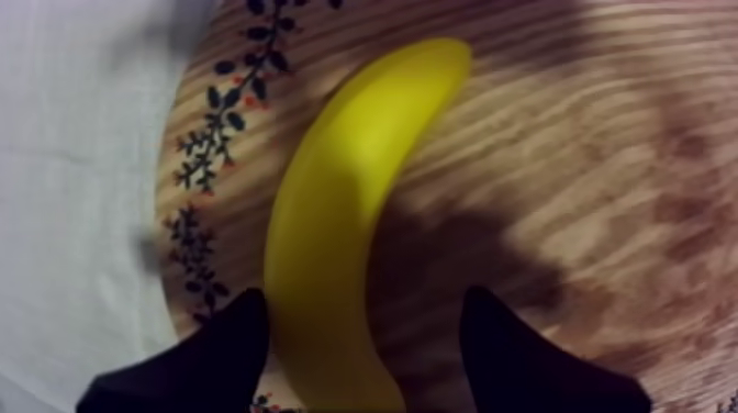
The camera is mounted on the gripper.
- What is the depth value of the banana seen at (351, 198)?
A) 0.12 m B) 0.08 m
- A
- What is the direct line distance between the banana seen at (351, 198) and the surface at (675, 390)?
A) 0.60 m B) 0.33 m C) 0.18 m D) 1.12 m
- C
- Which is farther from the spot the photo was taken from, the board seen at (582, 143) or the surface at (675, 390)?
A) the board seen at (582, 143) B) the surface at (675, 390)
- B
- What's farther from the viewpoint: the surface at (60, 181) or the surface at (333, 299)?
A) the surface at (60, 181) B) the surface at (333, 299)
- A
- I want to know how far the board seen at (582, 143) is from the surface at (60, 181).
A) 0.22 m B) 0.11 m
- A
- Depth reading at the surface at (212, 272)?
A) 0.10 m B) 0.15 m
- B
